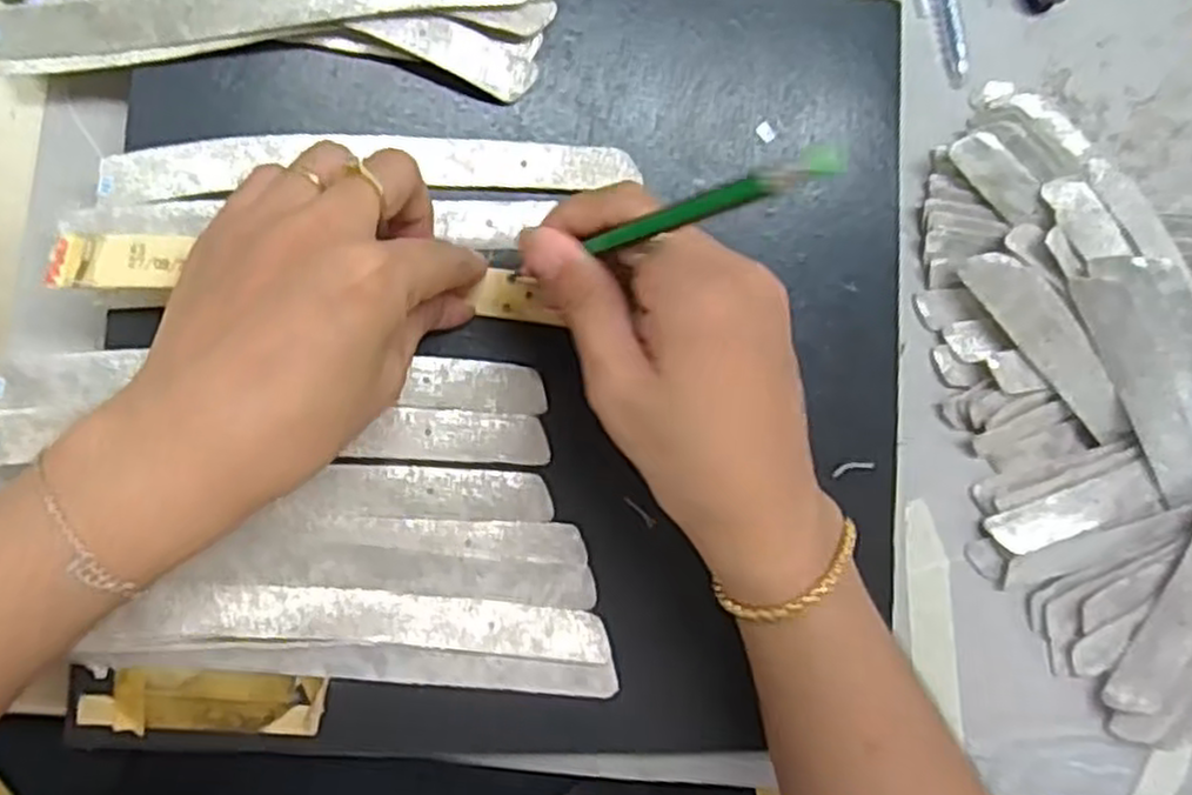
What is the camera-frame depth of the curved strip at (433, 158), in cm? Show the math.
Edges: (100, 171), (633, 158)
Actual size parallel to the image plane ~ 19.8 cm
Size in the image = sqrt((633 - 100)**2 + (171 - 158)**2) = 533 px
Focal length ~ 870 px
Depth = focal length * actual size / size in the image = 870 * 19.8 / 533 = 32.3 cm
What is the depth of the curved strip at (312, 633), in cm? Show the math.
Edges: (91, 629), (613, 661)
Actual size parallel to the image plane ~ 18.8 cm
Size in the image = sqrt((613 - 91)**2 + (661 - 629)**2) = 523 px
Depth = focal length * actual size / size in the image = 870 * 18.8 / 523 = 31.3 cm
